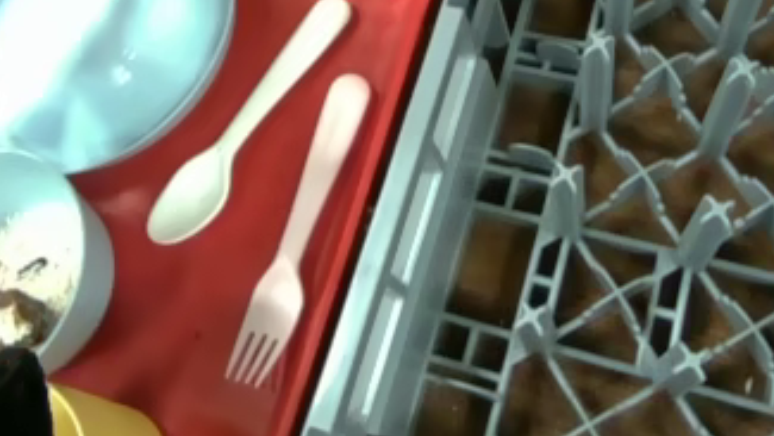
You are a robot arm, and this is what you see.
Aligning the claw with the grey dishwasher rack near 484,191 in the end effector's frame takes 3.0 centimetres right and 11.4 centimetres down.
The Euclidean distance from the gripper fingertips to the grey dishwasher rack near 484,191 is 26.6 centimetres.
